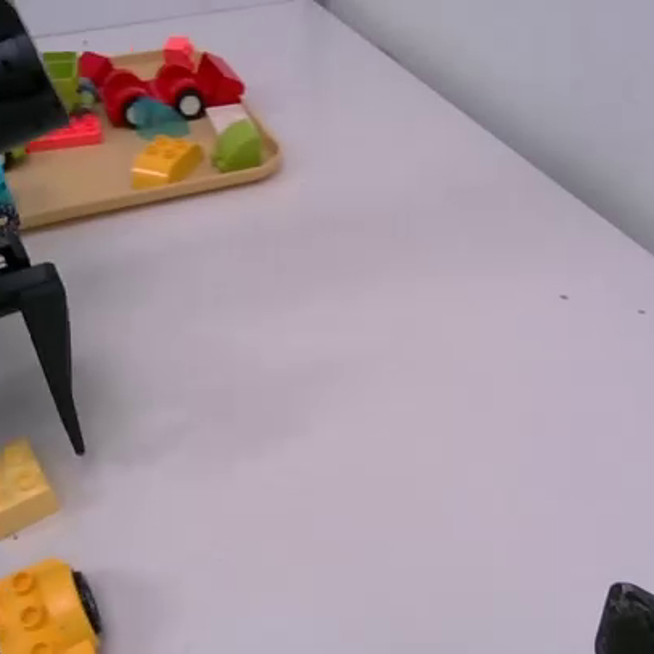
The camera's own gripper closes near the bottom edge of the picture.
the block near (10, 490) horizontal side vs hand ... left
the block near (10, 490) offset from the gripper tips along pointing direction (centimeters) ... 16.7
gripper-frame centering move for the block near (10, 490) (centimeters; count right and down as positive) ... -12.9, 9.2
